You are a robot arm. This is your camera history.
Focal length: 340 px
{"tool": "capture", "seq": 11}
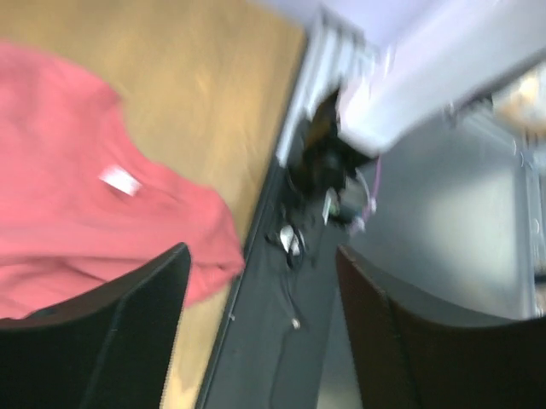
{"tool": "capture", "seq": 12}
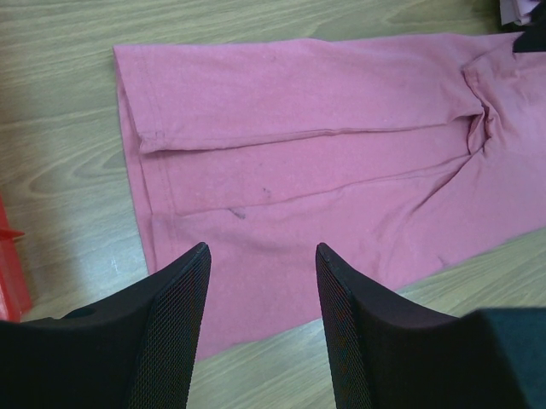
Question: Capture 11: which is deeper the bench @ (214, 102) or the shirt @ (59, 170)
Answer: the bench

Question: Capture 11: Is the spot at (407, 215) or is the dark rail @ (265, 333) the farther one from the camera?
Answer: the spot at (407, 215)

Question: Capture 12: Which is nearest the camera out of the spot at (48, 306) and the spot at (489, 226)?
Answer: the spot at (48, 306)

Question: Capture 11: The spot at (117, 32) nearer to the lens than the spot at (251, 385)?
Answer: no

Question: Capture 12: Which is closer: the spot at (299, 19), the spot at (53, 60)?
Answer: the spot at (53, 60)

